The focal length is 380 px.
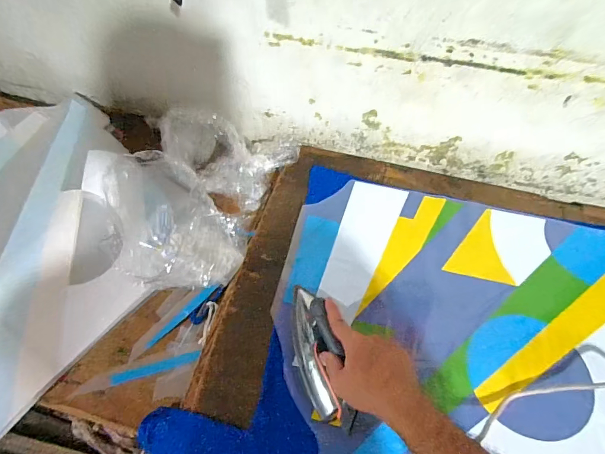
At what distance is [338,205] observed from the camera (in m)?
0.732

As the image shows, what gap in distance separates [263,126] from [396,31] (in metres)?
0.337

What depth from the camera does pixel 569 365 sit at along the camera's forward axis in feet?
1.963

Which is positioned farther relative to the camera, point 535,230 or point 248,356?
point 535,230

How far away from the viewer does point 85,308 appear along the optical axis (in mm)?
628

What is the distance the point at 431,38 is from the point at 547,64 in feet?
0.561

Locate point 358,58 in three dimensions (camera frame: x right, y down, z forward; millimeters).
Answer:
(92, -277, 638)

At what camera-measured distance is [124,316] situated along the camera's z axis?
0.636 metres

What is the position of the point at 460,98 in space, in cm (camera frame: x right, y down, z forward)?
(26.7, -21.8, 65.6)

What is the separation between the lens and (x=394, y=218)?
2.392ft

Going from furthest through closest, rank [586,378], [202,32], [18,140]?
[18,140] → [202,32] → [586,378]

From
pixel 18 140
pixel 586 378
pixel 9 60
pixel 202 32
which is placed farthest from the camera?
pixel 9 60

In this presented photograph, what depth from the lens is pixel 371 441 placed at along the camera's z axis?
525mm

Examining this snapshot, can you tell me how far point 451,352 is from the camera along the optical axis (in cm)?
59.4

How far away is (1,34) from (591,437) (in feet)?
4.219

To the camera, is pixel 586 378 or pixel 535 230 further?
pixel 535 230

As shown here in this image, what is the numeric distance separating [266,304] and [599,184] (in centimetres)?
66.6

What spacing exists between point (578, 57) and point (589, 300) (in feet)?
1.287

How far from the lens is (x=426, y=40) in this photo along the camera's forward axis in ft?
1.926

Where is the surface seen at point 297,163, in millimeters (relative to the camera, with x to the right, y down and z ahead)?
(-11, -132, 801)

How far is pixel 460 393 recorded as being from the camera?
562 millimetres

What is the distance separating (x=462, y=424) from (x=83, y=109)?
0.905 m

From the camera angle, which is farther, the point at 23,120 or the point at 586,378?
the point at 23,120
